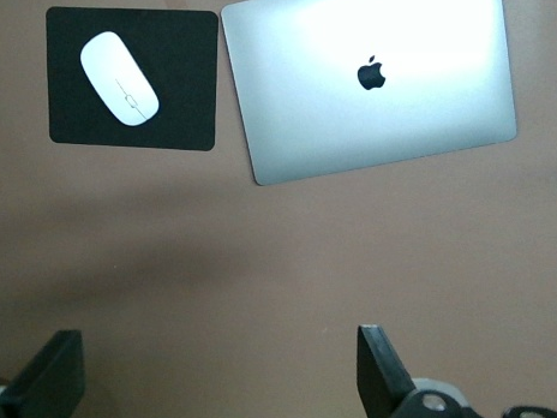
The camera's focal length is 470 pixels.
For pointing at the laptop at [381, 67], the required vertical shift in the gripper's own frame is up.
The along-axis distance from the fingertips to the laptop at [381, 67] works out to 37.2 cm.
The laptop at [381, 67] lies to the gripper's right.
